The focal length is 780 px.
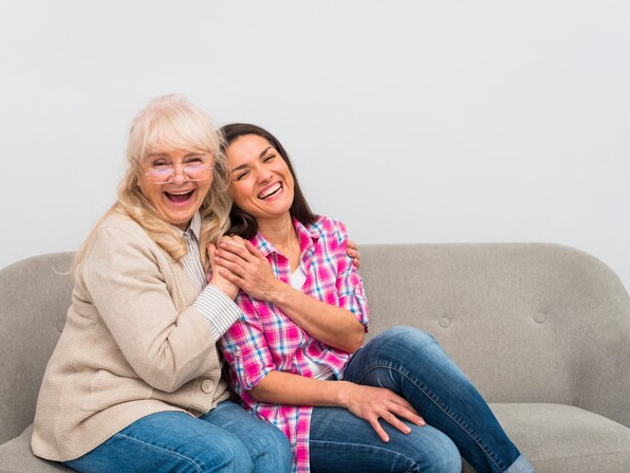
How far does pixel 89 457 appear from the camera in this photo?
164 cm

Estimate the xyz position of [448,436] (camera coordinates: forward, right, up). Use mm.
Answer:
(1756, 299, -447)

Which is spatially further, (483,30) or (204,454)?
(483,30)

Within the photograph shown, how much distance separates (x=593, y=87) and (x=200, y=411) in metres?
1.72

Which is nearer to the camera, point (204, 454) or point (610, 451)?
point (204, 454)

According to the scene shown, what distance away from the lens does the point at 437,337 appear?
7.52ft

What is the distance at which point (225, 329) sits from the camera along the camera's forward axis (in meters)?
1.74

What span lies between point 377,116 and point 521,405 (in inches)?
39.5

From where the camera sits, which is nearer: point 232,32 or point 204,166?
point 204,166

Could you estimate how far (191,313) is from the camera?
5.51 feet

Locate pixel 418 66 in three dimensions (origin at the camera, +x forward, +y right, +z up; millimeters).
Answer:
(2545, 334, 552)

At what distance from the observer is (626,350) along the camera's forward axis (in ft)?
7.06

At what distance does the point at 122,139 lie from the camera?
246 cm

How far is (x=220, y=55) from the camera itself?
247 cm

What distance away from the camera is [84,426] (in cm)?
165

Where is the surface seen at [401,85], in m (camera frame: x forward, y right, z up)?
(2.54, 0.28, 0.49)

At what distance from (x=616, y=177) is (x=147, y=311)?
5.82 ft

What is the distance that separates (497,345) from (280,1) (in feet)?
4.12

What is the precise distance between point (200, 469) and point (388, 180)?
4.37 feet

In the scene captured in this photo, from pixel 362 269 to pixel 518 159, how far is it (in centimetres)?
71

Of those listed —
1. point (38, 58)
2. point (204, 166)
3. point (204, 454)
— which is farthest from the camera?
point (38, 58)

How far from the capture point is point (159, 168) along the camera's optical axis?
1.78 m

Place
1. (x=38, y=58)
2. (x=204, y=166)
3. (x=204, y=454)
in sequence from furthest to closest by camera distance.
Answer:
(x=38, y=58), (x=204, y=166), (x=204, y=454)
